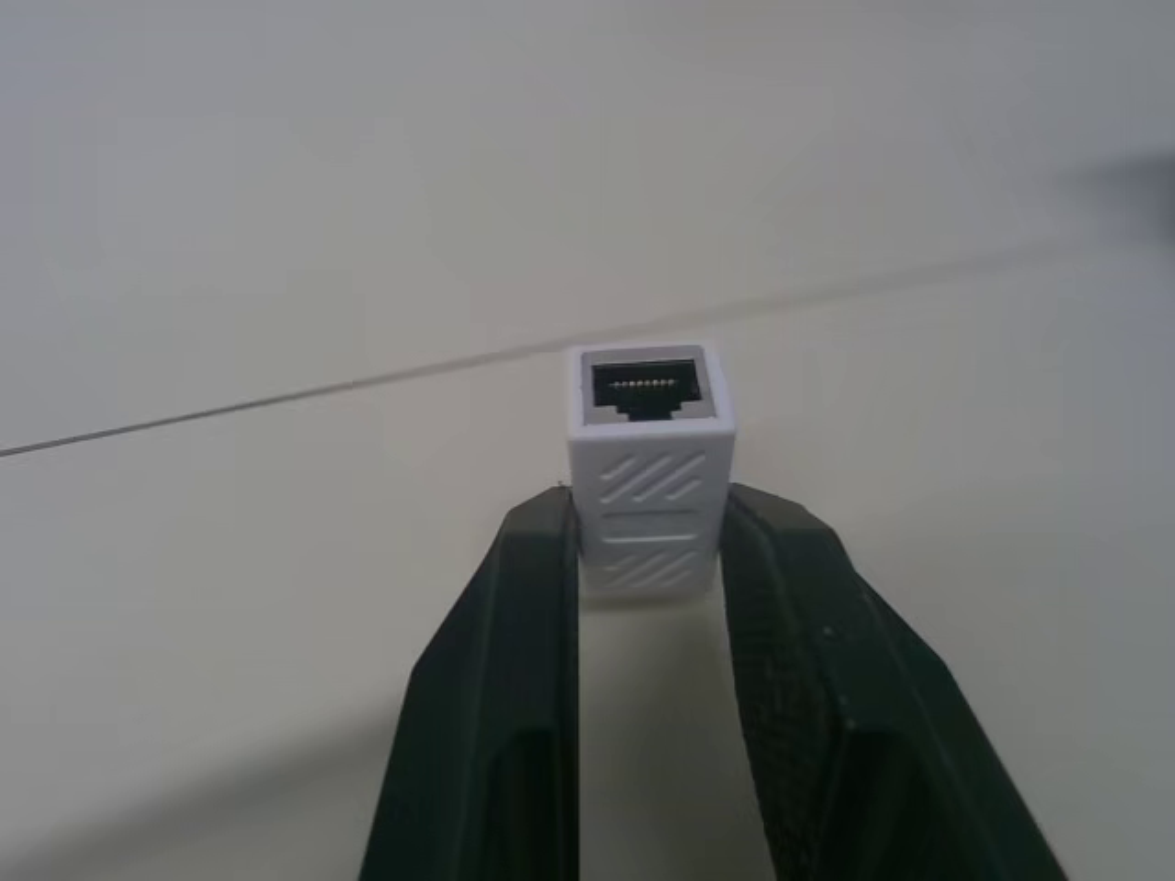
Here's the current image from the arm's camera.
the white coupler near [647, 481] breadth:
20 mm
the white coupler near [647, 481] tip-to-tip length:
36 mm
